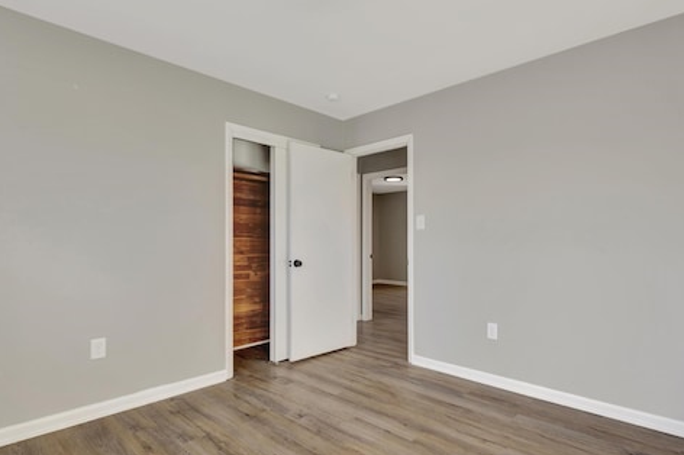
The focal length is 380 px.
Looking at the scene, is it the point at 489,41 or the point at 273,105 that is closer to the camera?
the point at 489,41

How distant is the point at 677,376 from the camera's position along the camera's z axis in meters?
2.04

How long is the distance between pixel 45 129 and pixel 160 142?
64 cm

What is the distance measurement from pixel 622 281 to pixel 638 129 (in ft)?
3.10

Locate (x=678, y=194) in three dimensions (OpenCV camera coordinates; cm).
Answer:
(196, -19, 207)

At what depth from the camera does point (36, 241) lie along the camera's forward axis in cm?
236

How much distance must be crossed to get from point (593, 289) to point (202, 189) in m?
2.91

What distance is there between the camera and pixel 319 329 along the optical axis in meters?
3.69

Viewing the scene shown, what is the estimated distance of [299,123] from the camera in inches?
148

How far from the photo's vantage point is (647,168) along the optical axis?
2.19m

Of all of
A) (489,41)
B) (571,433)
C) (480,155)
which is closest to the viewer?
(571,433)

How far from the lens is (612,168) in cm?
232

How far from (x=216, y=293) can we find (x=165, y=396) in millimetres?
802

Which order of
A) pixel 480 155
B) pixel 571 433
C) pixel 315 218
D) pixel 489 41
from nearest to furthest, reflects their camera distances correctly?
1. pixel 571 433
2. pixel 489 41
3. pixel 480 155
4. pixel 315 218

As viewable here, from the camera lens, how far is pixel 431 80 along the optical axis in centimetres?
312

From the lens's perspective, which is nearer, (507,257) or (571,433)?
(571,433)

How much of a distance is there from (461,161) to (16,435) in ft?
11.3

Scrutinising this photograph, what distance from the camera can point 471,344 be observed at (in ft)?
9.83

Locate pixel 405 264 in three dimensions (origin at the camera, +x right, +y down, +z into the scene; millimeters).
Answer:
(1580, 913, 9160)

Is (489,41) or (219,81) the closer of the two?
(489,41)

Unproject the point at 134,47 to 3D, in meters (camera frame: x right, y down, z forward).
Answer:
(-1.41, -1.23, 2.72)

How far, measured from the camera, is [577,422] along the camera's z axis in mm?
2227

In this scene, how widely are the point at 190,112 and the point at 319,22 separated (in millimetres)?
1274
